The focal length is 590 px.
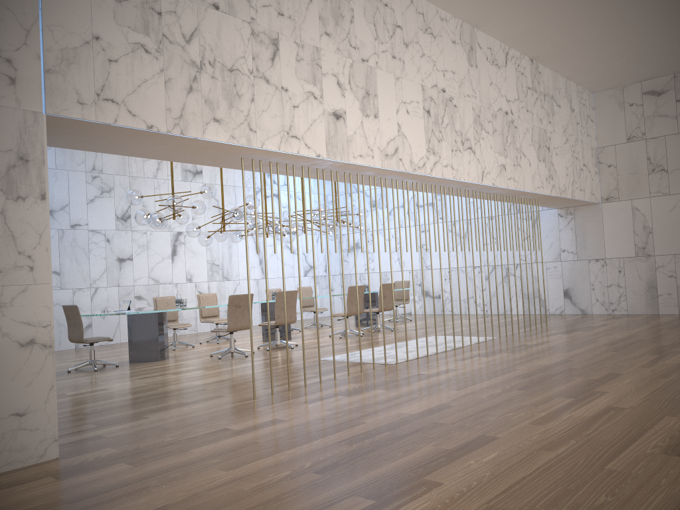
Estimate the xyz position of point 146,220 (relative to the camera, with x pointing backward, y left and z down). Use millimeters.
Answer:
(-9678, 3181, -562)

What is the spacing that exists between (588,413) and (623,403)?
1.57ft

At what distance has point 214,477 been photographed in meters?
3.61

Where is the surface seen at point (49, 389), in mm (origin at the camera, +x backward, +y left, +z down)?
(-4204, 2074, 960)

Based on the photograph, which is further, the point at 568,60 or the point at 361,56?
the point at 568,60

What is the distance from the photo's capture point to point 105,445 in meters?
4.47

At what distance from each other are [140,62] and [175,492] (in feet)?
11.2

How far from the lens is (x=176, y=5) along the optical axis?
522 centimetres

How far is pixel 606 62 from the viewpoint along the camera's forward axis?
11324 millimetres

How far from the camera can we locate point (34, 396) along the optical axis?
413 cm

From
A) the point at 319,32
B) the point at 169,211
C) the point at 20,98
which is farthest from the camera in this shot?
the point at 169,211

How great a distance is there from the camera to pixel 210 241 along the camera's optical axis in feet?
37.1

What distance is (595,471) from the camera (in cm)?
333

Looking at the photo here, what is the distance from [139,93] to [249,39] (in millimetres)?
1449

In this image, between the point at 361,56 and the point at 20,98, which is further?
the point at 361,56

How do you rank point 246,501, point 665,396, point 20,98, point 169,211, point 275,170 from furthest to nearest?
point 169,211, point 275,170, point 665,396, point 20,98, point 246,501

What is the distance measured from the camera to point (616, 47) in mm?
10550

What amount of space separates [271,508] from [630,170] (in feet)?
40.2

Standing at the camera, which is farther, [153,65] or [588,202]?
[588,202]

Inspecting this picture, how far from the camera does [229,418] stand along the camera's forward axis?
517 cm

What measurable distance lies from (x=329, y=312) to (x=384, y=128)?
11185 millimetres

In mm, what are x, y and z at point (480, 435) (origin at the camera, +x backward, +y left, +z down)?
(-4169, -994, 1281)

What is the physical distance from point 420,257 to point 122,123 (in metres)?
12.5
